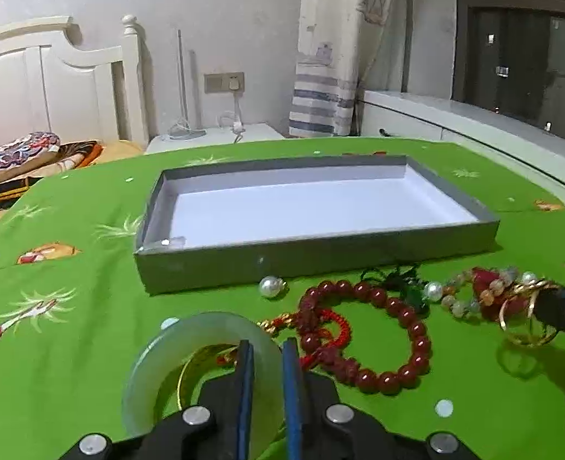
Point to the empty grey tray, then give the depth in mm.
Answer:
(313, 257), 224 mm

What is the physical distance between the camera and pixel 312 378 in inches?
3.69

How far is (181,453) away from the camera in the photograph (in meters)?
0.06

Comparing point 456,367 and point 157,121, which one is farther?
point 157,121

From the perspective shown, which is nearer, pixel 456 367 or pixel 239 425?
pixel 239 425

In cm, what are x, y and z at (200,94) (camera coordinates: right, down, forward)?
(-34.5, -59.2, 135.2)

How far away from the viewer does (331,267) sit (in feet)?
0.76

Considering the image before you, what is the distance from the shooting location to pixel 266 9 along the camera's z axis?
1241 mm

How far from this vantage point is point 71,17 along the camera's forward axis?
101.5cm

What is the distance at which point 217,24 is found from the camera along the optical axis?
1.23m

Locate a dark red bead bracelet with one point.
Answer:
[384,339]

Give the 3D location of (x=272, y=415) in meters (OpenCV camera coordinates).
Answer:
(-0.003, 0.068, 0.112)

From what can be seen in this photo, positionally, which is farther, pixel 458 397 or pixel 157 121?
pixel 157 121

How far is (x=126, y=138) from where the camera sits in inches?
52.09

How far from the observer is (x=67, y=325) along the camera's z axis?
18.2cm

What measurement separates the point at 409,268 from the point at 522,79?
3.446 ft

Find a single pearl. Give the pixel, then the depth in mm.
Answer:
(272, 286), 209 mm

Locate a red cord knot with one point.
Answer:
(324, 323)

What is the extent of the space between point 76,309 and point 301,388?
182 millimetres

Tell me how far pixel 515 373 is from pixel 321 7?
4.118ft

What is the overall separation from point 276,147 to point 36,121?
1282 mm

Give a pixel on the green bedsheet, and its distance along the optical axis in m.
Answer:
(51, 345), 0.166 m

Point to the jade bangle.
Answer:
(160,361)
